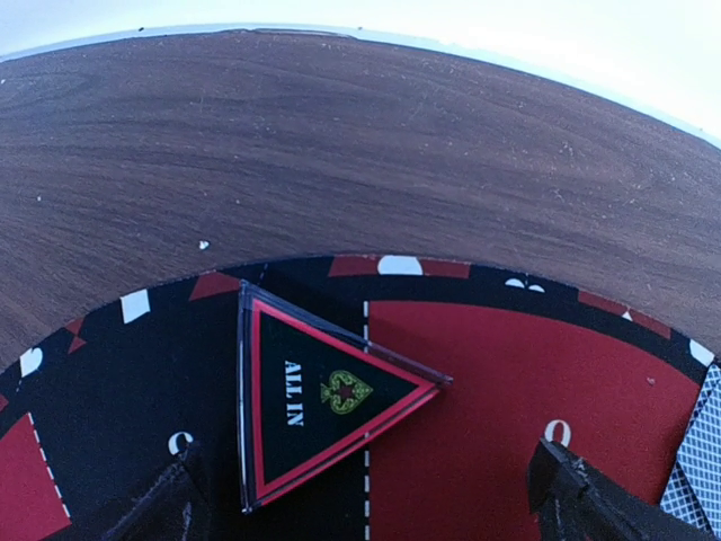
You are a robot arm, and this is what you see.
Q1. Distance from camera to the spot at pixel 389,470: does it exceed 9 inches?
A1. no

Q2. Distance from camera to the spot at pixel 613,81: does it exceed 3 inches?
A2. yes

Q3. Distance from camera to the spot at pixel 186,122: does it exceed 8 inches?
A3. no

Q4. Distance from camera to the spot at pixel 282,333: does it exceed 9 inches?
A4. no

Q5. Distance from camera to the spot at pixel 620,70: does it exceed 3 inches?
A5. yes

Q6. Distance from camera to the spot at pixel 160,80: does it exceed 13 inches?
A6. no

